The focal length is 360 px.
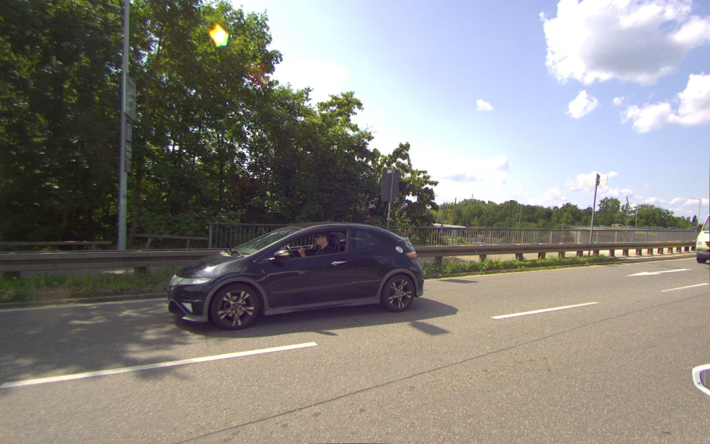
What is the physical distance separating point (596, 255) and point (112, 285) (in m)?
16.8

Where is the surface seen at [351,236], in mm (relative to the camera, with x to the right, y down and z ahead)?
(-99, 189, 6304)

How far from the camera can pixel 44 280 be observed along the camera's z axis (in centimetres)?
661

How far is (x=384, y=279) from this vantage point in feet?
19.7

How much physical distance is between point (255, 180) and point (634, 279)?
14246 mm

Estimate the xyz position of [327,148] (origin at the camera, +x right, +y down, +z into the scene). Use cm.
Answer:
(-101, -247, 1231)

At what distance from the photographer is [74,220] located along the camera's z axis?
13813 mm

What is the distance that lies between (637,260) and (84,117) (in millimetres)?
20485

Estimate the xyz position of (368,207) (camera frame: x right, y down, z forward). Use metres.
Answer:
(0.53, -0.84, 18.46)

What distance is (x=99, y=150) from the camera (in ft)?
35.7

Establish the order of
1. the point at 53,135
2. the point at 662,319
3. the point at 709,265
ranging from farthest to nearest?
the point at 709,265
the point at 53,135
the point at 662,319

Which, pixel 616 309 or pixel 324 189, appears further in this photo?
pixel 324 189

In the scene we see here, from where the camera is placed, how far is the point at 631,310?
650cm

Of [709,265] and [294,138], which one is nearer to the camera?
[294,138]

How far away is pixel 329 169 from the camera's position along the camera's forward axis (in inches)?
499

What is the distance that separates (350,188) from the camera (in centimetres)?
1312

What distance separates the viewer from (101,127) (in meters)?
10.2

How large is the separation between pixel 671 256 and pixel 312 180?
17.8 m

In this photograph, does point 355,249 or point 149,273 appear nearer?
point 355,249

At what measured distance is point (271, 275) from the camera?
5.06 m

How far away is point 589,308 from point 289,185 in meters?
10.0

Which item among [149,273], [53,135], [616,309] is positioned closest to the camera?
[616,309]

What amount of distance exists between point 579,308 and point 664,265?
10.6 metres
